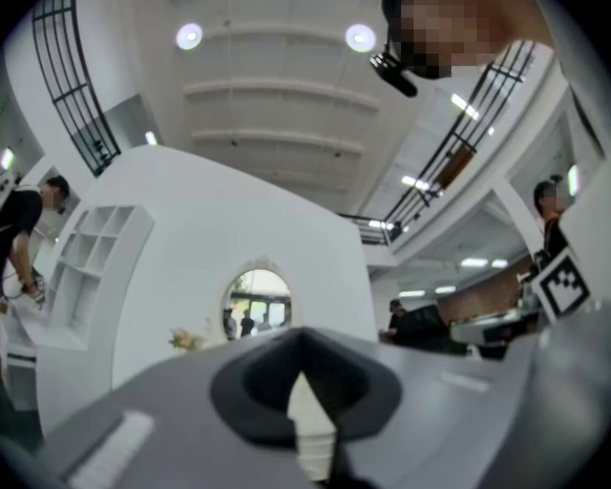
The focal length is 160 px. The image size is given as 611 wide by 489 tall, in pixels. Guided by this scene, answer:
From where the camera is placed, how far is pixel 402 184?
4.875 metres

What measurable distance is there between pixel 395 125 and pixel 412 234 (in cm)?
282.5

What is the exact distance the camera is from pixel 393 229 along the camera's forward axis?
370.3cm

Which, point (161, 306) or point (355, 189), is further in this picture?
point (355, 189)

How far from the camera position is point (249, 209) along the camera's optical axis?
1.295 meters

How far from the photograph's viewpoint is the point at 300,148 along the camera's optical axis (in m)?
4.226

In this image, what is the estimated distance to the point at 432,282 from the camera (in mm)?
4324

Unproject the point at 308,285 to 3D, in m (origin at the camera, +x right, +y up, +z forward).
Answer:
(0.019, -0.282, 1.050)

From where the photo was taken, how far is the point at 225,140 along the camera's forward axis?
3.791 metres

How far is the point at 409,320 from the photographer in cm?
87.2

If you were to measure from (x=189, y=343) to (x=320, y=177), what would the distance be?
539.1cm

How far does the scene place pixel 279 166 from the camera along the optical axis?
15.349ft

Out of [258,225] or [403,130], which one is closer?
[258,225]

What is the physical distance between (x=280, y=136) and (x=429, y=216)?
404.5cm

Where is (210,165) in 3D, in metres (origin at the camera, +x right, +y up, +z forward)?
(-1.083, 0.926, 1.544)

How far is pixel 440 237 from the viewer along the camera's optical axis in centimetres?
232.1

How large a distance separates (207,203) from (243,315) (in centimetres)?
102.7

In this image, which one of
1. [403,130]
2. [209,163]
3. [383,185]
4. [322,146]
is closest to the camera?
[209,163]

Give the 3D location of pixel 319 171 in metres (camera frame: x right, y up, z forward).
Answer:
(0.471, 2.377, 4.893)

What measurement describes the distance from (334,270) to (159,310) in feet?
4.147

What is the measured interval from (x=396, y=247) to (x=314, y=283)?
280.3 cm

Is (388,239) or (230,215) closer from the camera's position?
(230,215)

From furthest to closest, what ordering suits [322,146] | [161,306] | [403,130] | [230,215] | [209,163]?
[322,146] > [403,130] > [209,163] > [230,215] > [161,306]
